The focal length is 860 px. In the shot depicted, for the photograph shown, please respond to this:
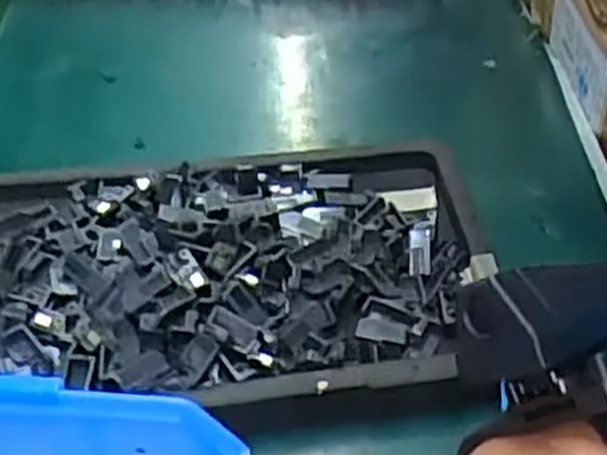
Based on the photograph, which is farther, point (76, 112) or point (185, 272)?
point (76, 112)

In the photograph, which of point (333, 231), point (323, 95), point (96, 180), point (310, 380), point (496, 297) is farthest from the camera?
point (323, 95)

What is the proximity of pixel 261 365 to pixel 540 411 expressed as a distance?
0.138m

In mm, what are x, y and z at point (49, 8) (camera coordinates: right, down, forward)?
(-165, -144, 598)

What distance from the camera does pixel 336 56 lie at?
0.548 m

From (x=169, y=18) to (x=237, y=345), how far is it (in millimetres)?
323

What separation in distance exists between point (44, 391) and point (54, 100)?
11.07 inches

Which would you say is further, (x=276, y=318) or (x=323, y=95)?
(x=323, y=95)

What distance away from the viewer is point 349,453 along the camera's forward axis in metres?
0.338

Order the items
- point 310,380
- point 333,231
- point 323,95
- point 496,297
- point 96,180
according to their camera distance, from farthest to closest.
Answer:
1. point 323,95
2. point 96,180
3. point 333,231
4. point 310,380
5. point 496,297

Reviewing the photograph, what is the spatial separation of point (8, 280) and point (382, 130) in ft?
0.697

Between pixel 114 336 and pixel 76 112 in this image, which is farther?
pixel 76 112

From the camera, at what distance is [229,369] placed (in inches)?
13.73

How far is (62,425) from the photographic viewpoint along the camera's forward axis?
0.956 ft

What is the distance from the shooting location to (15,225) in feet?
1.344

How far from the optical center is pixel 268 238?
0.391 metres

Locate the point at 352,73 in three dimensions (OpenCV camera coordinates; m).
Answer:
(0.031, -0.096, 0.539)

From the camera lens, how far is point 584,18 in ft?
1.609

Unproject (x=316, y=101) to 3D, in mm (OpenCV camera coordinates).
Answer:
(8, -75, 515)

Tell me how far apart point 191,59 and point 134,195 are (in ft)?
0.601

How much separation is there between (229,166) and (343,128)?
0.088 m

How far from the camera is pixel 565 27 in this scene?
524mm

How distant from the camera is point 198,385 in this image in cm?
34.3
